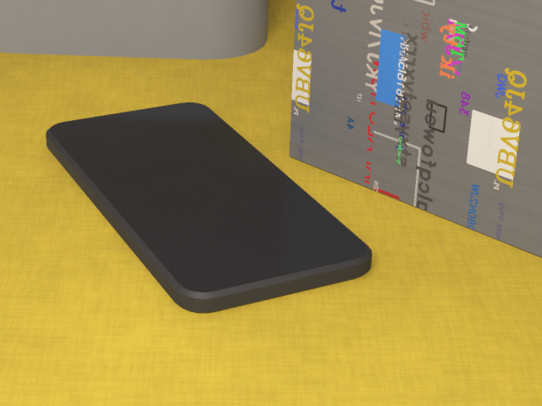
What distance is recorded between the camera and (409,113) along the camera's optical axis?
1.578 ft

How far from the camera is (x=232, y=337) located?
0.41 m

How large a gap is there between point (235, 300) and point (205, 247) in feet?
0.10

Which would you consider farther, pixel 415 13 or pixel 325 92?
pixel 325 92

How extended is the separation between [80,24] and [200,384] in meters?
0.28

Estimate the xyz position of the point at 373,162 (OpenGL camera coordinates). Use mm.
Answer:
(40, 16, -501)

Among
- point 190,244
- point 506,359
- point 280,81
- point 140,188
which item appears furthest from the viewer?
point 280,81

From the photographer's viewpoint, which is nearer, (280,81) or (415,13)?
(415,13)

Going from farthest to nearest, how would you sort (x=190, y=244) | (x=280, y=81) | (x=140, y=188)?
(x=280, y=81) > (x=140, y=188) > (x=190, y=244)

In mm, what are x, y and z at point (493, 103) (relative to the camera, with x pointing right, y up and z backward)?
(78, 35, -454)

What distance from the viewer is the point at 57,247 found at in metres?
0.46

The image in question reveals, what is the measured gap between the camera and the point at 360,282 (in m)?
0.44

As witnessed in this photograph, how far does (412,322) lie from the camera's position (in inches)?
16.58

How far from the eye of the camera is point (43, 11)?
618 millimetres

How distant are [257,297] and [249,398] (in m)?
0.05

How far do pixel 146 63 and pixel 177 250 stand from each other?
7.87 inches

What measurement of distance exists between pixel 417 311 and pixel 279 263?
1.94 inches

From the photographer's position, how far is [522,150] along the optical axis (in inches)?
17.80

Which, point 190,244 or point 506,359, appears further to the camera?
point 190,244

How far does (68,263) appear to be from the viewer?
448 mm

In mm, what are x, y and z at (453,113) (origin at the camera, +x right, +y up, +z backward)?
(66, 32, -467)

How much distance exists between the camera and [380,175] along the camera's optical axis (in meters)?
0.50

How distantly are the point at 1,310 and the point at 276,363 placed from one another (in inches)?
3.66
